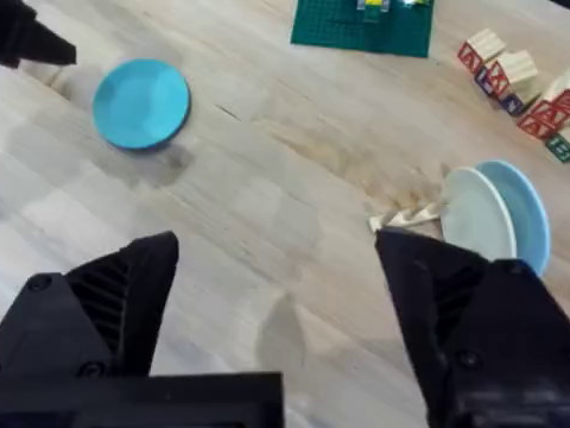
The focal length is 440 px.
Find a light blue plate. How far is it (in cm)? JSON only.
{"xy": [141, 101], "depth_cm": 51.2}
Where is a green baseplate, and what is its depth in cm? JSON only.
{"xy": [331, 25], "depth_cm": 51.7}
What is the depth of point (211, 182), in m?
0.48
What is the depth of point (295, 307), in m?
0.44
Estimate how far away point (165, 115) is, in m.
0.50
